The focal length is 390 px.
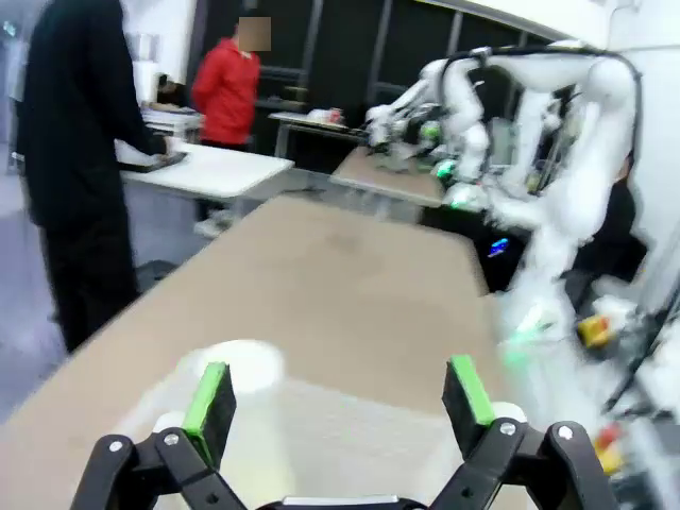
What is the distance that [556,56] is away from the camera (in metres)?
0.69

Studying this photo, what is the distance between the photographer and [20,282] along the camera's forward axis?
1764 millimetres

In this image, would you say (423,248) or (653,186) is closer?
(423,248)

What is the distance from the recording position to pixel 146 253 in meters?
2.42

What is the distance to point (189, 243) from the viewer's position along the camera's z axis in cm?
268.4

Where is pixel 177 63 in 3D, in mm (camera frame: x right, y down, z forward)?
(-2262, -2796, 4608)

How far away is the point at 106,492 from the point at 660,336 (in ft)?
3.94

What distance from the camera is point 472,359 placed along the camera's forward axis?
0.58 meters

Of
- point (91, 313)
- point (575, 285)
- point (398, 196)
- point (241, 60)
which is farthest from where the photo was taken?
point (575, 285)

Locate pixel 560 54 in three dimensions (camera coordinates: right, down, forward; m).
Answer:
(0.506, -0.472, 0.685)

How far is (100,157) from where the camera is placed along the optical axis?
2.858 feet

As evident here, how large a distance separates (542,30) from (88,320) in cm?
472.1

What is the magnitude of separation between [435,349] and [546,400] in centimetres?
36.4

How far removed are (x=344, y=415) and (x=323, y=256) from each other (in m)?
0.43

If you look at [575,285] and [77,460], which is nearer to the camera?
[77,460]

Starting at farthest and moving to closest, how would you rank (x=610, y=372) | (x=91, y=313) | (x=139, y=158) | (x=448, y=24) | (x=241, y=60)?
(x=448, y=24)
(x=241, y=60)
(x=139, y=158)
(x=91, y=313)
(x=610, y=372)

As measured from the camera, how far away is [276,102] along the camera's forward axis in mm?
4425

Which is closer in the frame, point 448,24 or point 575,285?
point 575,285

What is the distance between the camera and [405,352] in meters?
0.57

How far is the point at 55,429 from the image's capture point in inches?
11.73

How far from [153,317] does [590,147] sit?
959 millimetres

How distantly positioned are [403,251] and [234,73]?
6.725ft

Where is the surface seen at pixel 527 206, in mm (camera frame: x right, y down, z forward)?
(1178, -342, 2189)
